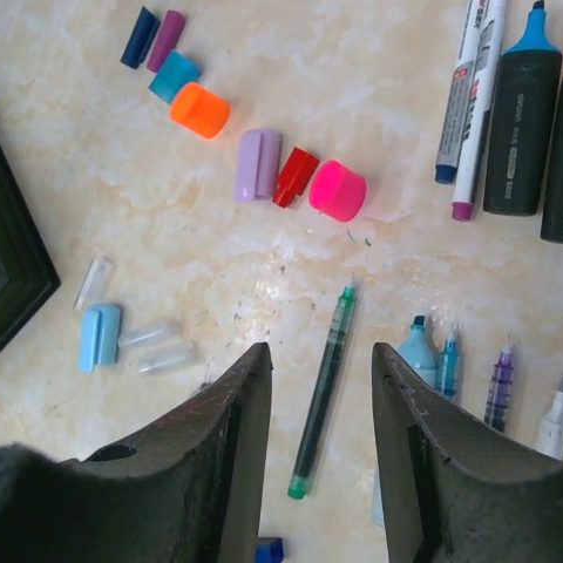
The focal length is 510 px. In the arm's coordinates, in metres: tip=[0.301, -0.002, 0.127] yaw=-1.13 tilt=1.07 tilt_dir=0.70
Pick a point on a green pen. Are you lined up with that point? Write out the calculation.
Green pen: at (330, 368)
Going straight down, the gripper lands at: (423, 357)
Gap right in the image ~ -0.050 m
Gap up in the image ~ -0.006 m
Image right, in the arm's axes = (cos(yaw), sin(yaw)) = (cos(-1.13), sin(-1.13)) = (0.427, -0.904)
Image up, in the arm's axes = (-sin(yaw), cos(yaw)) = (0.904, 0.427)
Move = gap right * image right + gap up * image up = -0.050 * (0.427, -0.904) + (-0.006) * (0.904, 0.427) = (-0.027, 0.043) m
Target = tip + move = (0.301, -0.002) + (-0.027, 0.043) = (0.274, 0.041) m
Length of the move = sqrt((-0.027)**2 + 0.043**2) = 0.051 m
Lined up (within 0.02 m)? 0.051 >= 0.02, so no
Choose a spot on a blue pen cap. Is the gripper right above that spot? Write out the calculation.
Blue pen cap: at (178, 73)
Going straight down, the gripper lands at: (423, 357)
Gap right in the image ~ -0.154 m
Gap up in the image ~ 0.181 m
Image right, in the arm's axes = (cos(yaw), sin(yaw)) = (cos(-1.13), sin(-1.13)) = (0.427, -0.904)
Image up, in the arm's axes = (-sin(yaw), cos(yaw)) = (0.904, 0.427)
Move = gap right * image right + gap up * image up = -0.154 * (0.427, -0.904) + 0.181 * (0.904, 0.427) = (0.098, 0.217) m
Target = tip + move = (0.301, -0.002) + (0.098, 0.217) = (0.399, 0.215) m
Length of the move = sqrt(0.098**2 + 0.217**2) = 0.238 m
Lined up (within 0.02 m)? 0.238 >= 0.02, so no
